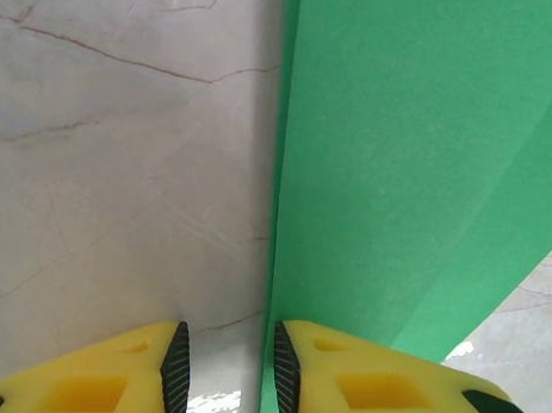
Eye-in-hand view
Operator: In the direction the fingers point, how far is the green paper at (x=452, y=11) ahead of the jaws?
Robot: Around 0.6 inches.
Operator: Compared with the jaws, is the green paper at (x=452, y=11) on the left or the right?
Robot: Right.
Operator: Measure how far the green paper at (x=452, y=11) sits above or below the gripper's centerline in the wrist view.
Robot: Up 2.4 inches.
